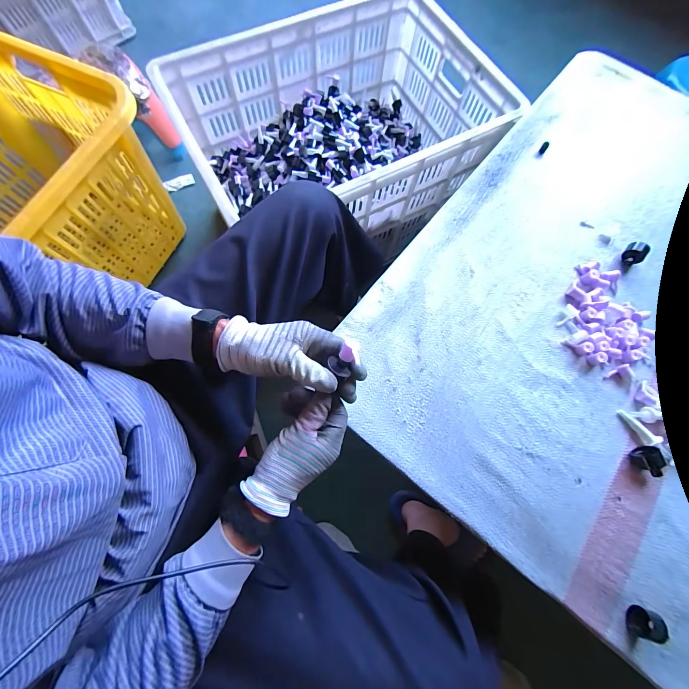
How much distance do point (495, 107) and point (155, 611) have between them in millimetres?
1024

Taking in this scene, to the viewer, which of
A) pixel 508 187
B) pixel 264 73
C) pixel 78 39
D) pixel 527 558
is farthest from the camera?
pixel 78 39

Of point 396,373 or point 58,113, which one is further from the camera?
point 58,113

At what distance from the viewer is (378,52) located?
2.761ft

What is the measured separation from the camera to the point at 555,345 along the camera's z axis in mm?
478

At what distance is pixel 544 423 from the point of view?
1.448 feet

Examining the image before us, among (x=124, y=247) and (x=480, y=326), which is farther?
(x=124, y=247)

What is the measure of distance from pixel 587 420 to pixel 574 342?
0.384 feet

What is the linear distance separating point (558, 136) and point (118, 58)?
1142 millimetres

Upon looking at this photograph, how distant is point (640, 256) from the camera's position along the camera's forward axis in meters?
0.506

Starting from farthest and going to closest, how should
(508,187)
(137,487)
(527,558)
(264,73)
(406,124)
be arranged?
(406,124) > (264,73) > (508,187) > (527,558) > (137,487)

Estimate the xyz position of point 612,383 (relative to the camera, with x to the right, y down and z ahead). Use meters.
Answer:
(0.403, 0.059, 0.463)

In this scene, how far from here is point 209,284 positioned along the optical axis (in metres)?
0.426

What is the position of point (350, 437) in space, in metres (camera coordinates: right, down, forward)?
(0.018, 0.271, 0.897)

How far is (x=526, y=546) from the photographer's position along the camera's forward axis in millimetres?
400

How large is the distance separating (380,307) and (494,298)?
0.615 ft

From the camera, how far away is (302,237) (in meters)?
0.442

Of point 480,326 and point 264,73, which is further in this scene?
point 264,73

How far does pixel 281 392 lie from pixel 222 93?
2.459 ft

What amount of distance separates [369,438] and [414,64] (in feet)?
3.278

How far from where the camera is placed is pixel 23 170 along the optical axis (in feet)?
2.986

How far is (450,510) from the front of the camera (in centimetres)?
40.7

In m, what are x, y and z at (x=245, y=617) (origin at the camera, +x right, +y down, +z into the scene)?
(-0.106, 0.291, 0.329)
